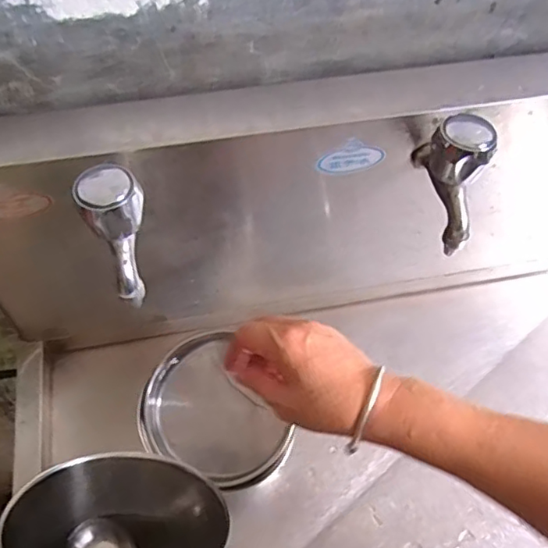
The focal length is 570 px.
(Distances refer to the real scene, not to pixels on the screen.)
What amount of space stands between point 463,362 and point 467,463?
310 mm

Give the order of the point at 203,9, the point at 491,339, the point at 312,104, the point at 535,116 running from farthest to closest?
the point at 535,116 > the point at 491,339 > the point at 312,104 > the point at 203,9

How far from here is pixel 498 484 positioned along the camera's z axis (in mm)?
344

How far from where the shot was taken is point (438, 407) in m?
0.36

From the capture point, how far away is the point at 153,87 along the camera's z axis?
18.29 inches

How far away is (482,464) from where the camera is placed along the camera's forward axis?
0.34 meters

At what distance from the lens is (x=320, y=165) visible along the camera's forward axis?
1.541ft

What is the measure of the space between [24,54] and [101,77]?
2.25 inches

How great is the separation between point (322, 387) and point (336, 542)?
246mm

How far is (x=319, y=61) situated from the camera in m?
0.48

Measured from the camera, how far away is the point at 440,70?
1.659 ft

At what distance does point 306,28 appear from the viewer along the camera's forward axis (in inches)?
17.89

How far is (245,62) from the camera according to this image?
465mm

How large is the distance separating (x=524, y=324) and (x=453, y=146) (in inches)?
13.72

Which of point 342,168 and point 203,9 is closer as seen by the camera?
point 203,9

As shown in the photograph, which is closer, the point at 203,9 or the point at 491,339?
the point at 203,9

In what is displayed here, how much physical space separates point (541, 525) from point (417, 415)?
0.10 m

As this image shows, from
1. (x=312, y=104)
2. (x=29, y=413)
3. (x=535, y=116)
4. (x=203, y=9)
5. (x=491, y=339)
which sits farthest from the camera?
(x=535, y=116)

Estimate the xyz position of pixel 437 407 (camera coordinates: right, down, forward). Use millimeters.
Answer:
(103, 84, 362)

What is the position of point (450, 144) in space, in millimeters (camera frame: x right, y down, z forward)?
(126, -92, 409)

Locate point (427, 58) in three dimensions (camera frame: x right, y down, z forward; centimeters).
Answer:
(13.5, -19.0, 50.4)

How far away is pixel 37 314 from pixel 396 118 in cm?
38.6

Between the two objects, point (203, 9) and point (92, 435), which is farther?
point (92, 435)
